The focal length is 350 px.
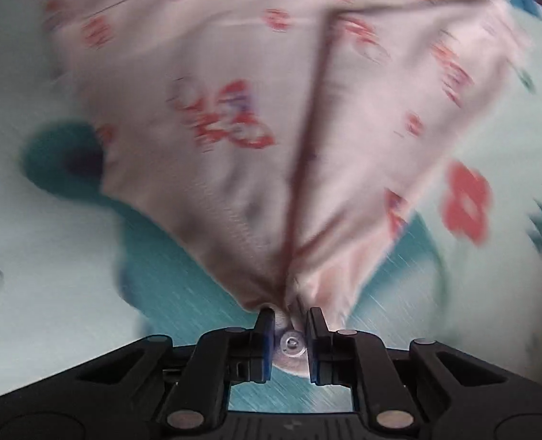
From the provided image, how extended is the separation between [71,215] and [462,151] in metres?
0.23

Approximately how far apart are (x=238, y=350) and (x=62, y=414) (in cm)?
5.0

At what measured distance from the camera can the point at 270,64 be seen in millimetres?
169

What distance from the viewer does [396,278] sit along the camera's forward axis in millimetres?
188

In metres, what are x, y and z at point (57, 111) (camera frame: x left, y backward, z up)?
(0.097, -0.135, 0.049)

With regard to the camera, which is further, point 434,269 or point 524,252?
point 524,252

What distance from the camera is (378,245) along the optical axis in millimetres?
155

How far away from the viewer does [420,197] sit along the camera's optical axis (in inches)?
7.71

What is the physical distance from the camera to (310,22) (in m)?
0.18

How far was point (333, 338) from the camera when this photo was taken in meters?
0.10

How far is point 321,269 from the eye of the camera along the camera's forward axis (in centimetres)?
14.4

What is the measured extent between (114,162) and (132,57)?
0.05 m

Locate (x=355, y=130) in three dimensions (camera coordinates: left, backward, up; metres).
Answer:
(-0.044, -0.178, 0.047)

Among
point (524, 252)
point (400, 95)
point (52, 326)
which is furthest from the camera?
point (524, 252)

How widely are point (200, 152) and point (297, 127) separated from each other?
4.9 cm

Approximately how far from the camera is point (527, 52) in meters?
0.27

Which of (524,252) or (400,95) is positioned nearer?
(400,95)

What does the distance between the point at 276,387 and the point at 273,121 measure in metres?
0.13

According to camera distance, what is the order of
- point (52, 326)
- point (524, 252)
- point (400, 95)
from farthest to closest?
point (524, 252)
point (400, 95)
point (52, 326)

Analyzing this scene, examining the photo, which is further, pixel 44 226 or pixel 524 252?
pixel 524 252

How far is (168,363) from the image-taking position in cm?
7.7

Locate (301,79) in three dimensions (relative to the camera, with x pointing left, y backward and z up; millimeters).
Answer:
(-15, -174, 73)

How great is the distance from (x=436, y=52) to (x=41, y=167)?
0.818 ft
